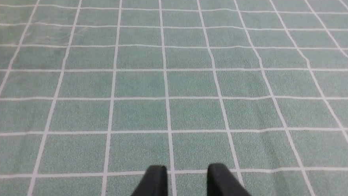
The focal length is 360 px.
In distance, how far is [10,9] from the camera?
0.414 metres

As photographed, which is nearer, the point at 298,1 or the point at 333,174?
the point at 333,174

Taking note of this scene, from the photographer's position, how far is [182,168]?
10.23 inches

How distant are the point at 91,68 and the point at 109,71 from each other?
0.70 inches

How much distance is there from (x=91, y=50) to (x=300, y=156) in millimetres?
222

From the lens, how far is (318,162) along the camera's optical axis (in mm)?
272

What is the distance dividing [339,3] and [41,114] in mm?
388

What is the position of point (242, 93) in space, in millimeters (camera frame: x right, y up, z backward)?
(62, 4, -325)

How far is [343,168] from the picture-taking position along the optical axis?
268 millimetres

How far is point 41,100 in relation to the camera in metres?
0.305

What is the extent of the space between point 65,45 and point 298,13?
27.8cm

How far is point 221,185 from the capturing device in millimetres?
98

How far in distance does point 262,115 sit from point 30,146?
0.189m

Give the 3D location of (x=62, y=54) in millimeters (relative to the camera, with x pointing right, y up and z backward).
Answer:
(-112, 43, -356)

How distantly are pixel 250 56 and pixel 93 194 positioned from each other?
0.704ft

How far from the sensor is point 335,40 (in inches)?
15.64

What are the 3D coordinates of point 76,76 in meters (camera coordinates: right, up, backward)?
(-0.092, 0.021, -0.332)

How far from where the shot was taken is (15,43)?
1.201ft

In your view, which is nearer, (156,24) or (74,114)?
(74,114)

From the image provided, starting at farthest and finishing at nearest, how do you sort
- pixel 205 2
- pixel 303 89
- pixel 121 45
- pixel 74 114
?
pixel 205 2
pixel 121 45
pixel 303 89
pixel 74 114

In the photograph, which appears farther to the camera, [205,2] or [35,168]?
[205,2]

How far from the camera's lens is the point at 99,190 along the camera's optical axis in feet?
0.799

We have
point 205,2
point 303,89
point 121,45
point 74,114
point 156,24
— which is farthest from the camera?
point 205,2
